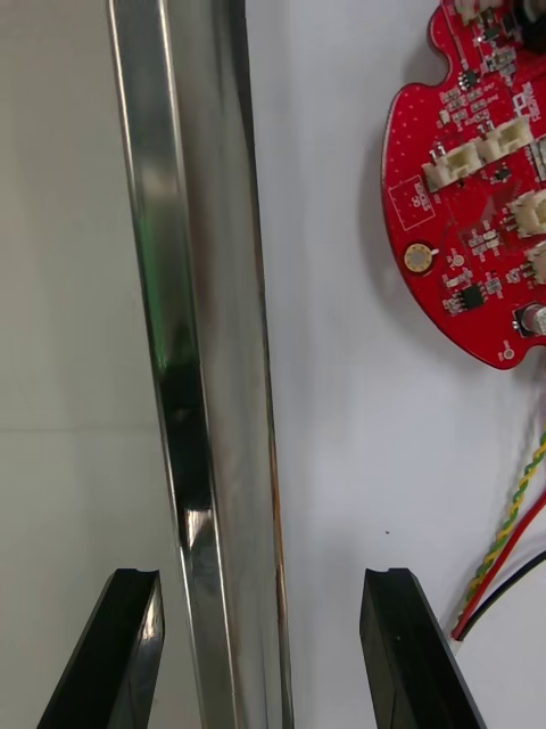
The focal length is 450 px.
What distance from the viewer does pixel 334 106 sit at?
0.332ft

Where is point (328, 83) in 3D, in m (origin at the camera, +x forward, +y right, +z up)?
(0.100, 0.015, 0.063)

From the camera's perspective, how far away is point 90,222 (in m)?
0.122

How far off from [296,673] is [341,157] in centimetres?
16.8

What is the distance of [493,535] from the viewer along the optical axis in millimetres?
131

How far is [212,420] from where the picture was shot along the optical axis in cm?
9.9

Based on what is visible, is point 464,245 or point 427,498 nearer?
point 464,245

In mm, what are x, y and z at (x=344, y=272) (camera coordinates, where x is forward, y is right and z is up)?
(113, 20, 23)

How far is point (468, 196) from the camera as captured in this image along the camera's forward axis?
93mm

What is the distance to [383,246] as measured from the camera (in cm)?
11.0

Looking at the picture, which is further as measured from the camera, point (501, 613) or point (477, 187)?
point (501, 613)

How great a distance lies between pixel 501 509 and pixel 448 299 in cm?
7.0

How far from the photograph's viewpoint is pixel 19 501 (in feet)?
0.510

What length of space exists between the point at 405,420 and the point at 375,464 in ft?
0.051

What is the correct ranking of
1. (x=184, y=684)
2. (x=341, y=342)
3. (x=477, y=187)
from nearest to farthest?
(x=477, y=187), (x=341, y=342), (x=184, y=684)

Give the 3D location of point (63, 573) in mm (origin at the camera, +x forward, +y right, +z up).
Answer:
(163, -73, -77)

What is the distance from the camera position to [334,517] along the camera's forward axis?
0.136 m

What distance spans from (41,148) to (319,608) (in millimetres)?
161

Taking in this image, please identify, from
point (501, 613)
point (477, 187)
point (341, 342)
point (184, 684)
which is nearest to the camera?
point (477, 187)

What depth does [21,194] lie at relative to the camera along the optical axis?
122 mm

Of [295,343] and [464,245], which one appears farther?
[295,343]

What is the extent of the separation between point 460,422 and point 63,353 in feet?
0.383
